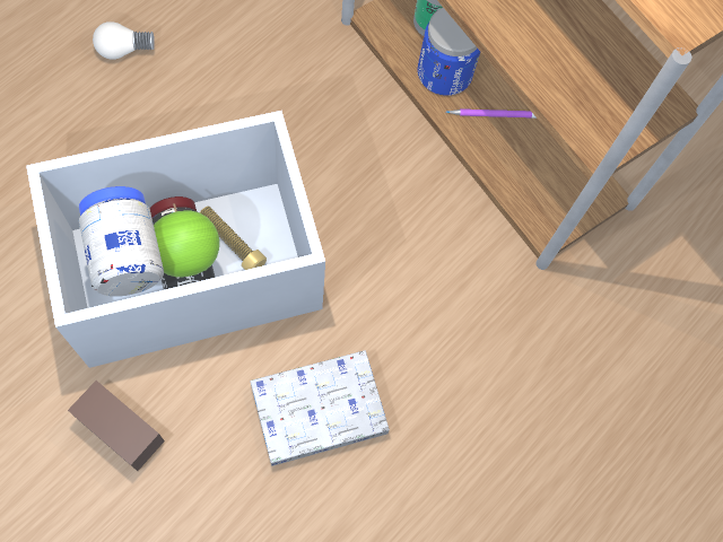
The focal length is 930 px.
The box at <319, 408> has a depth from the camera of 112.4 centimeters.
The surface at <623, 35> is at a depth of 107.4 centimeters.
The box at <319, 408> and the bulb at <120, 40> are 57.9 centimeters apart.
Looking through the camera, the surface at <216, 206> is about 123.6 centimeters away.
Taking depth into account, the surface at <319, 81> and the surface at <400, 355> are 41.6 centimeters apart.
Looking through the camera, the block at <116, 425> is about 107.9 centimeters away.
